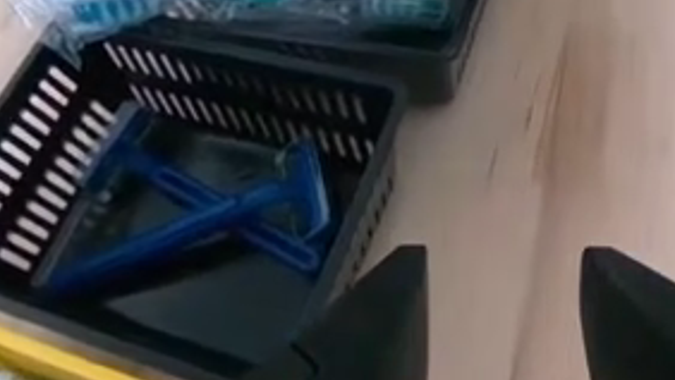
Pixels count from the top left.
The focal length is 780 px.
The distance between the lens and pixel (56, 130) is 12.7 in.
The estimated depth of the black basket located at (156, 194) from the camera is 13.0 in.
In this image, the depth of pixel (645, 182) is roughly 10.8 in.
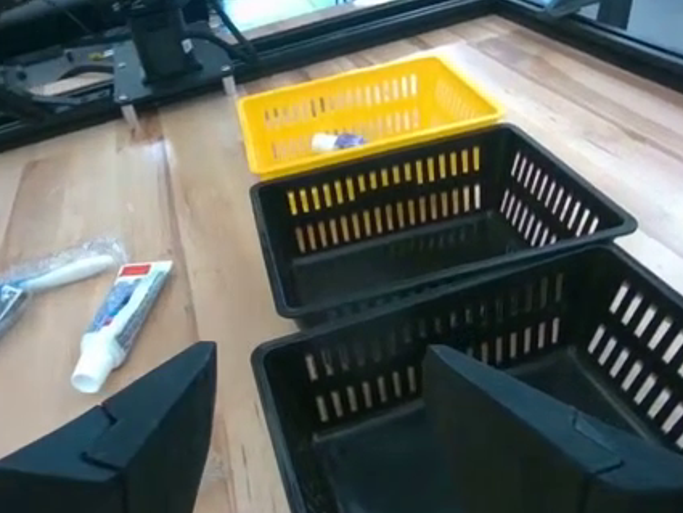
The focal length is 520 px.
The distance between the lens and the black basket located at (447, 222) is 12.9 in.
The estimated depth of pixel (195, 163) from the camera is 17.1 in.
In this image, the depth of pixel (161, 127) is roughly 19.5 in.
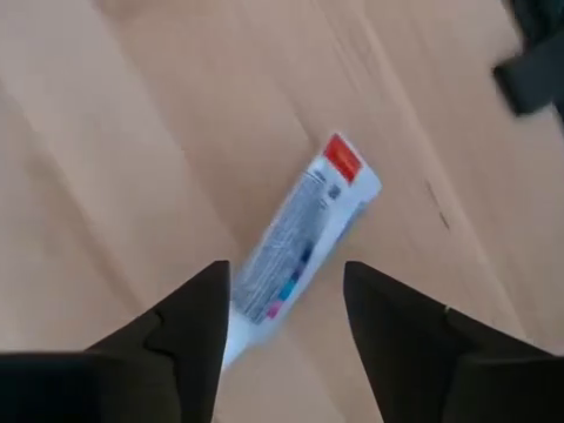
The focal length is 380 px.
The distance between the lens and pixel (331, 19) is 6.1 in.
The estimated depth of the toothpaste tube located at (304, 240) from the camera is 5.9 in.
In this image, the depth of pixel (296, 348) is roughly 6.4 in.
